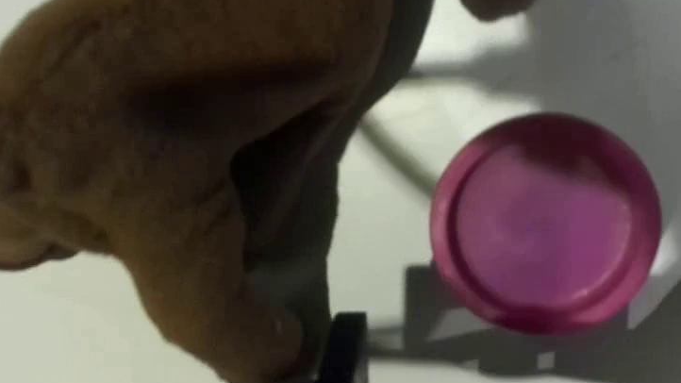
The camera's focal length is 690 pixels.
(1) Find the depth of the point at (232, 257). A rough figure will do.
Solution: Close to 17 cm.
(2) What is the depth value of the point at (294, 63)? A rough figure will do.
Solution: 16 cm.
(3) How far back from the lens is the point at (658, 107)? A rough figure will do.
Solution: The point at (658, 107) sits about 19 cm away.
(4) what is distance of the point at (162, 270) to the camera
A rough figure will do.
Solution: 16 cm.
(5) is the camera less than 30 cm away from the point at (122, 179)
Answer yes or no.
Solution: yes
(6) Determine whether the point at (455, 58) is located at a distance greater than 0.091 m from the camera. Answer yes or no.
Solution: yes
